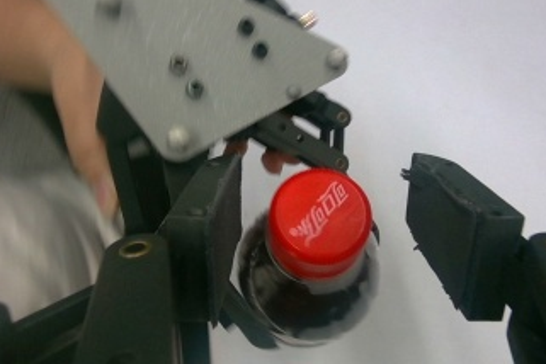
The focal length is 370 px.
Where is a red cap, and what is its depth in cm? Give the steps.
Pixel: (318, 216)
Edge pixels: (319, 169), (319, 278)
Apparent size = 278 − 169 = 109 px
Real size ≈ 3.3 cm
Depth = focal length × real size ÷ apparent size = 370 × 3.3 ÷ 109 = 11.2 cm
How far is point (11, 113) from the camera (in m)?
1.127
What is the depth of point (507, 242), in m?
0.071
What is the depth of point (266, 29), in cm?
10.3
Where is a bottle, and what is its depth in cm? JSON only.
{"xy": [308, 264], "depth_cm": 10.7}
